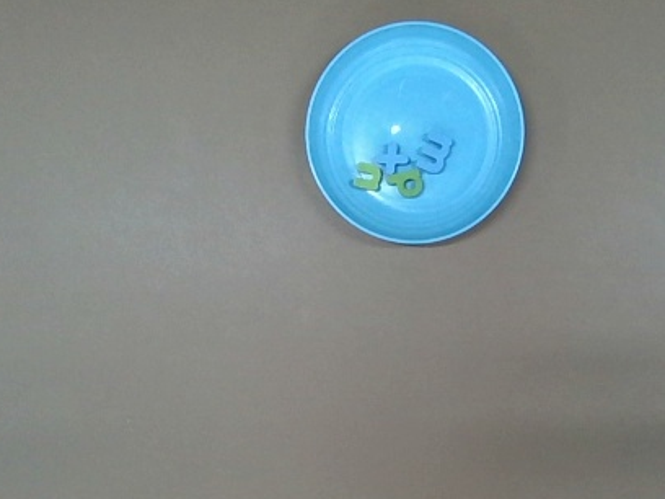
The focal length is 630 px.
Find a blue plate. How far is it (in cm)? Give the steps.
Position in the image: (414, 132)
Endpoints: (337, 210), (492, 54)
Apparent size = √((492 − 337)² + (210 − 54)²) = 220 px
Physical size ≈ 20.0 cm
Distance = focal length × physical size / apparent size = 630 × 20.0 / 220 = 57.3 cm
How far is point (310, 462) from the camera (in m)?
0.630
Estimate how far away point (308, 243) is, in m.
0.611
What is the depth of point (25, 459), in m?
0.634
